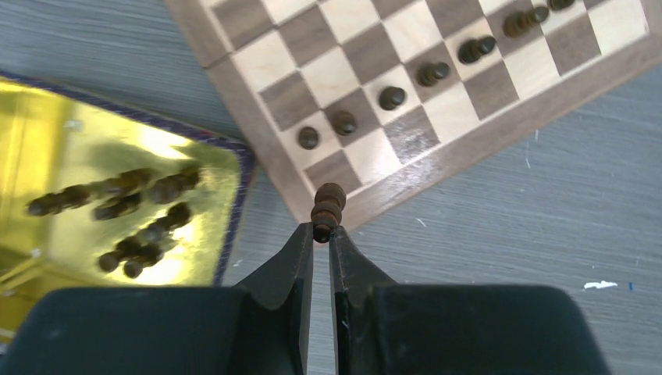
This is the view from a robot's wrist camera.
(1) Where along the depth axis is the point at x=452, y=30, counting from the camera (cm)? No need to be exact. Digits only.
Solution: 22
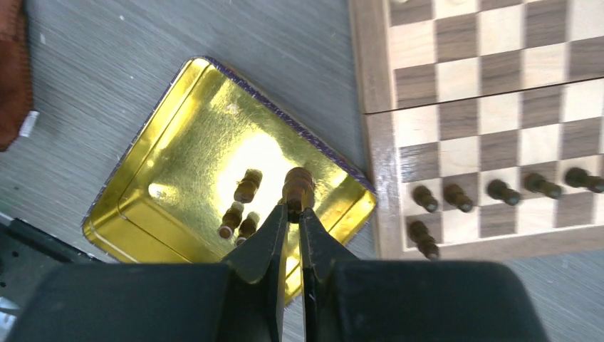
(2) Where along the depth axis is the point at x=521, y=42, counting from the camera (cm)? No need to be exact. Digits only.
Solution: 22
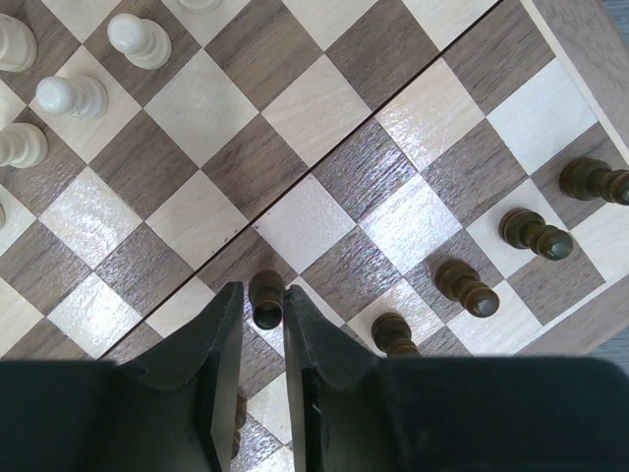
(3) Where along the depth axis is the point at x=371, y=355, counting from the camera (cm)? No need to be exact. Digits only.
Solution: 8
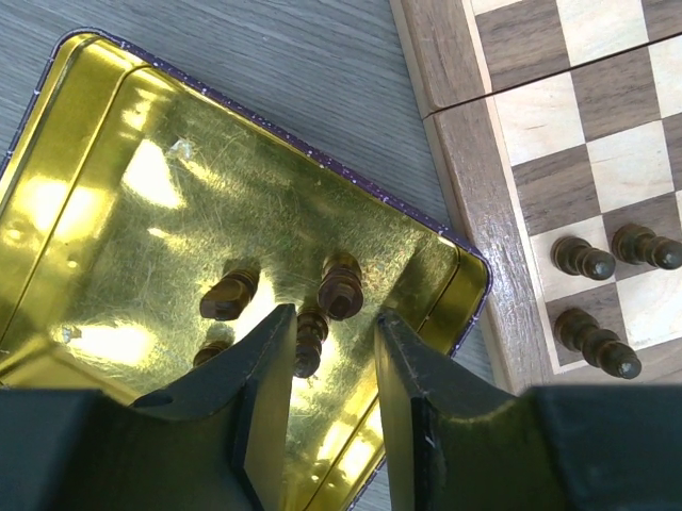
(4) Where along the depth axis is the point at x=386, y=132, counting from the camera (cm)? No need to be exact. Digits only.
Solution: 21
